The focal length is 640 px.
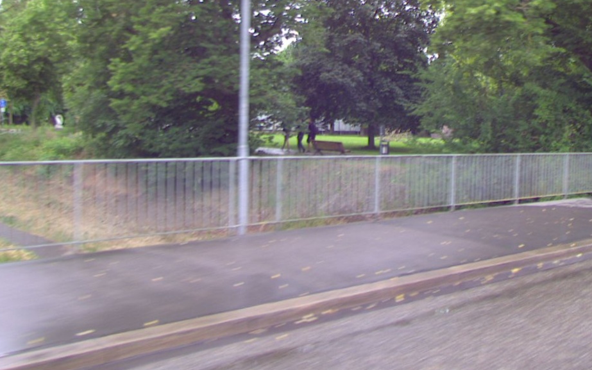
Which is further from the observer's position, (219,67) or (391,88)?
(391,88)

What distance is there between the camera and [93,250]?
2596cm

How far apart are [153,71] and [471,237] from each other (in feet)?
67.8

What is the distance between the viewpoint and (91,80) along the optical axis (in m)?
29.9

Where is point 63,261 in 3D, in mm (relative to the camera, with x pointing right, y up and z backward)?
(-8655, -2732, -24492)

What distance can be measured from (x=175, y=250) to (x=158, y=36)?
7.76m

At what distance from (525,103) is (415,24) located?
56.3 ft

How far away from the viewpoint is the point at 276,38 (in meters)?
29.2

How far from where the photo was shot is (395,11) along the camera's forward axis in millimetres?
38754

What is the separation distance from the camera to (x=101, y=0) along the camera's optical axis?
80.3ft

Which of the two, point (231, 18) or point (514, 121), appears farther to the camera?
point (231, 18)

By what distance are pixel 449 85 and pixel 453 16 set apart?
14.4 feet

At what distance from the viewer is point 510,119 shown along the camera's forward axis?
18.0 m

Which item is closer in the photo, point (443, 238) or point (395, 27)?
point (443, 238)

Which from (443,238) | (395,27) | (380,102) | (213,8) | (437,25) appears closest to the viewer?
(443,238)

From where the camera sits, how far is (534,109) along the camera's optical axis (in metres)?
18.0

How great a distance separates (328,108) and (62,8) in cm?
1809

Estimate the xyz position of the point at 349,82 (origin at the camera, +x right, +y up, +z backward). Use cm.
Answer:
(292, 531, -3370)

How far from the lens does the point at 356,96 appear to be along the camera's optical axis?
3521cm

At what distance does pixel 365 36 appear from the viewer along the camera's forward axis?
3494 cm

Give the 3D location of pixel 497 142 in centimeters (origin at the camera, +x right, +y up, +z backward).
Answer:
(600, 124, -1870)

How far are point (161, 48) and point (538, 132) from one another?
43.9 feet

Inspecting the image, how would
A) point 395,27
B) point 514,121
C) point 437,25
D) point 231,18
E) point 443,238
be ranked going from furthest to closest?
point 395,27 → point 231,18 → point 514,121 → point 437,25 → point 443,238
